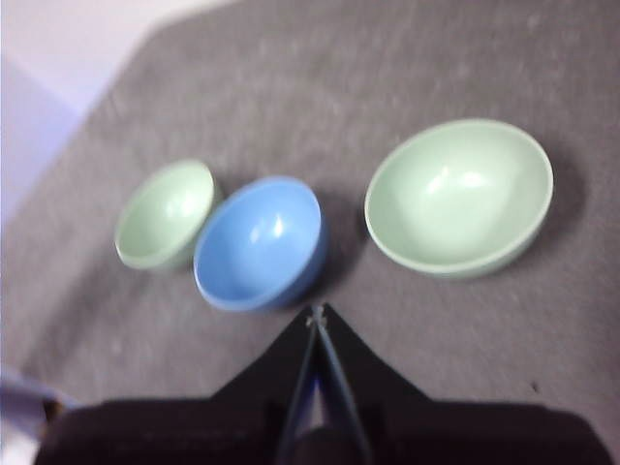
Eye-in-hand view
Input: The green bowl at pixel 459,198 and the blue bowl at pixel 262,247: distance (centimetres)? A rough figure will do. Number only.
Output: 20
Input: Does the green bowl at pixel 459,198 measure wider than 6 cm across?
Output: Yes
Input: which one is more distant the blue bowl at pixel 262,247 or the green bowl at pixel 459,198
Output: blue bowl
